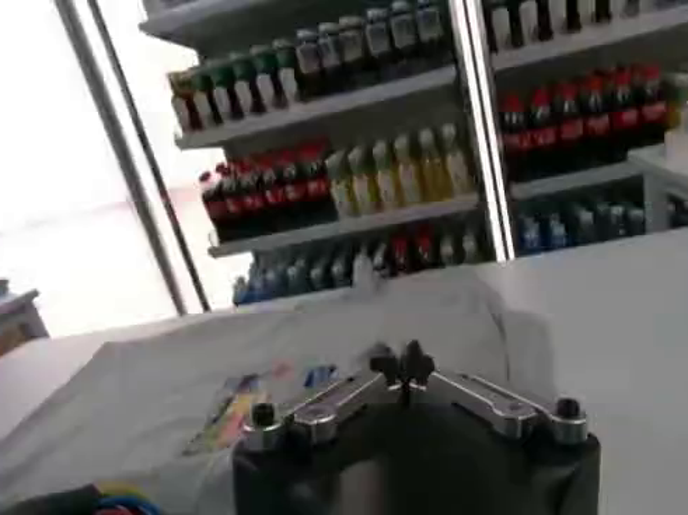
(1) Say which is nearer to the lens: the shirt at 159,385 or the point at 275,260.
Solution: the shirt at 159,385
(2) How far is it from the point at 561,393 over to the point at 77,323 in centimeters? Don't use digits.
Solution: two hundred ninety centimetres
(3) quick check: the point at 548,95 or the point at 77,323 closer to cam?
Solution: the point at 548,95
